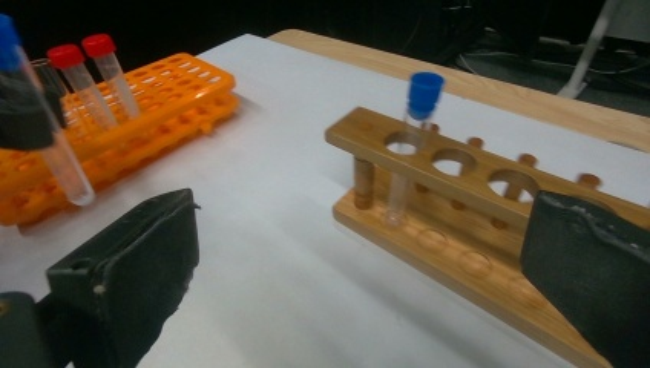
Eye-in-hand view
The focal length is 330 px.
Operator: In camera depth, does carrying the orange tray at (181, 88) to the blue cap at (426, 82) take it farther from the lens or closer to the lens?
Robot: closer
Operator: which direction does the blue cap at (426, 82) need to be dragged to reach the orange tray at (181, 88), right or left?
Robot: left
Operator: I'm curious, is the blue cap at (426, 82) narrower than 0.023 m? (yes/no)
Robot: yes
